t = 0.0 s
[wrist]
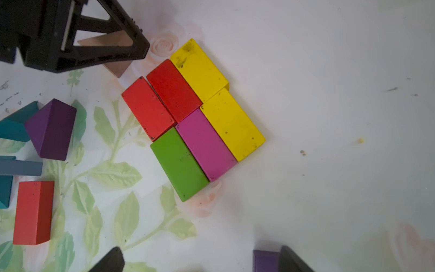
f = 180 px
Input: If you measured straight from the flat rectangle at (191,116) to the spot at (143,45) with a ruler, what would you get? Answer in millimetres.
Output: 75 mm
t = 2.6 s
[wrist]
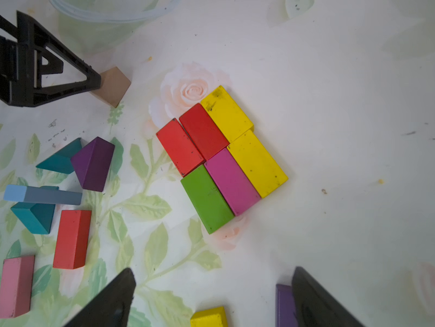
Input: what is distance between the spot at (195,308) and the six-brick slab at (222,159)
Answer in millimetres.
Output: Around 139 mm, point to point.
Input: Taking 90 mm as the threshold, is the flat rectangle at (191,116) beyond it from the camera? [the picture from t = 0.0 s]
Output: yes
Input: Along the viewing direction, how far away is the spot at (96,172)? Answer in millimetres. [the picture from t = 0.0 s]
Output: 184 mm from the camera.
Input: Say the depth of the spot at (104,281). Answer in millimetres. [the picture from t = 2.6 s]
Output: About 196 mm.
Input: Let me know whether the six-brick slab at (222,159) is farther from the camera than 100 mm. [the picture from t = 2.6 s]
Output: yes
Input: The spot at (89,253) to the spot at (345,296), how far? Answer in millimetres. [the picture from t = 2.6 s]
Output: ~266 mm
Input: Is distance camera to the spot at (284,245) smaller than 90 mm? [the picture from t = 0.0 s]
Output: no
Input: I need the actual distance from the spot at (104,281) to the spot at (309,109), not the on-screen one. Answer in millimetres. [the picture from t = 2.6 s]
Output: 285 mm or so.
